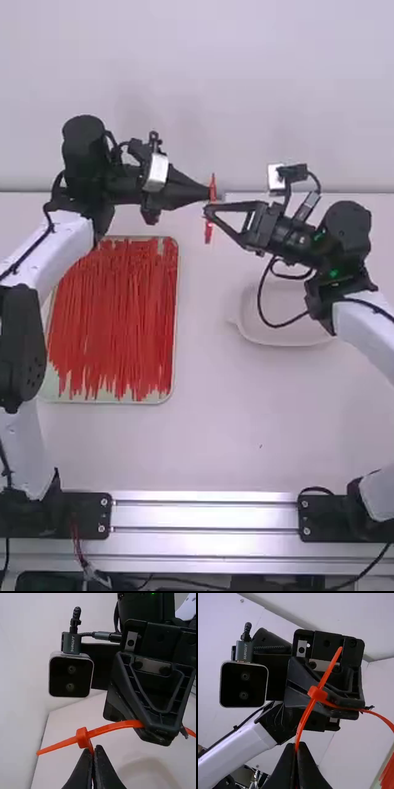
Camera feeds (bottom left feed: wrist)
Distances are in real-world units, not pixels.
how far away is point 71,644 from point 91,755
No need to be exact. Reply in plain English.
My estimate is 103mm.
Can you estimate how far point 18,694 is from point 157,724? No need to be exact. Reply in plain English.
Around 710mm.
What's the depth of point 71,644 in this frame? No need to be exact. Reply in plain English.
It's about 145mm away.
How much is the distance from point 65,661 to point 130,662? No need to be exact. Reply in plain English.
Best guess: 57mm.
